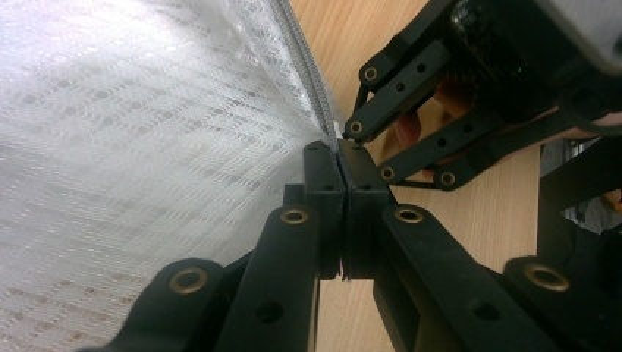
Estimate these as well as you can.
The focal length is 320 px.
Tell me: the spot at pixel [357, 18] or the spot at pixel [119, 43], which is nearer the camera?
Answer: spot at pixel [119, 43]
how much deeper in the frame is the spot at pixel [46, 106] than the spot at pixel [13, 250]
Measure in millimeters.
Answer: 24
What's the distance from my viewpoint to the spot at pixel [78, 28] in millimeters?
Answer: 160
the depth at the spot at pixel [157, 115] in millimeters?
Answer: 160
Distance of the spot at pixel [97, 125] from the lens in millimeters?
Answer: 146
